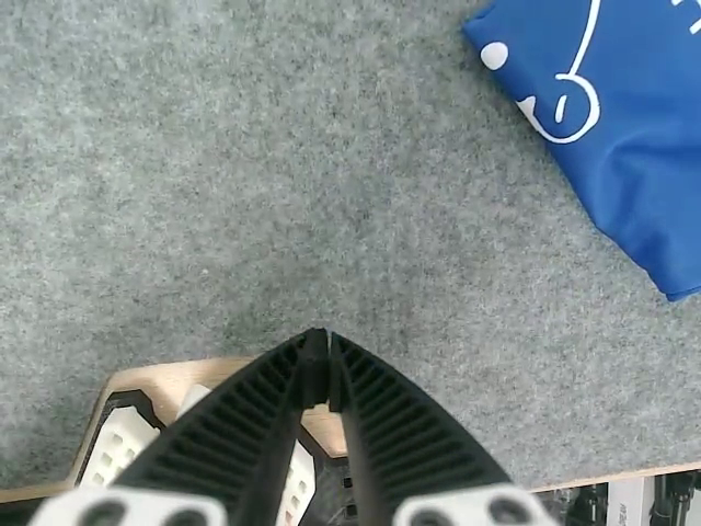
Q: Tell me the distance between the spot at pixel (242, 340) and the point seen at (613, 121). Use cm.
A: Somewhere around 18.4 centimetres.
Q: Along the viewing direction, how far away is the spot at pixel (275, 327) in cm?
A: Estimated at 22.7 centimetres.
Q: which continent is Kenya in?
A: Kenya is in Africa.
Q: Would you say the point seen at (613, 121) or the spot at pixel (525, 323) is farther from the camera?
A: Looks like the spot at pixel (525, 323).
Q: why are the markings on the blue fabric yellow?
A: They're not yellow, the markings on the blue fabric are white.
Q: Distance between the spot at pixel (300, 161) and the spot at pixel (441, 99) please
Use cm.
A: Roughly 6.5 centimetres in a straight line.
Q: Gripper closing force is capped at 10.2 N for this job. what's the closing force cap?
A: The closing force cap is 10.2 N.
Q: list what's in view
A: gripper fingers, grey felt-like surface, blue fabric with white markings, white and black hardware on a wooden base
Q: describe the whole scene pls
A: A black ribbed gripper with its fingertips together points up from the bottom edge over a grey, felt-like surface. A blue piece of fabric with white line markings lies at the upper right. White and black hardware and light wood edges show along the bottom.
